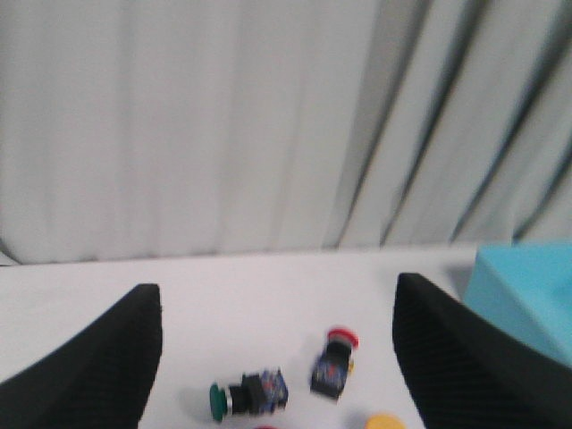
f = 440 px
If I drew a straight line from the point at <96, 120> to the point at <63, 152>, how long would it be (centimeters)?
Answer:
My estimate is 5.9 cm.
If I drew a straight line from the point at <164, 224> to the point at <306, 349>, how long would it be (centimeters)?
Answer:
My estimate is 25.4 cm.
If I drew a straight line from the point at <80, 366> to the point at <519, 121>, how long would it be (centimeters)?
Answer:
My estimate is 64.1 cm.
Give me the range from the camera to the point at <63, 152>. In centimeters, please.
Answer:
Roughly 50.3 cm from the viewpoint.
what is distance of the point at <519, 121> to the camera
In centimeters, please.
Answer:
Somewhere near 59.8 cm.
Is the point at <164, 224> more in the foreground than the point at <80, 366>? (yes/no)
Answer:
No.
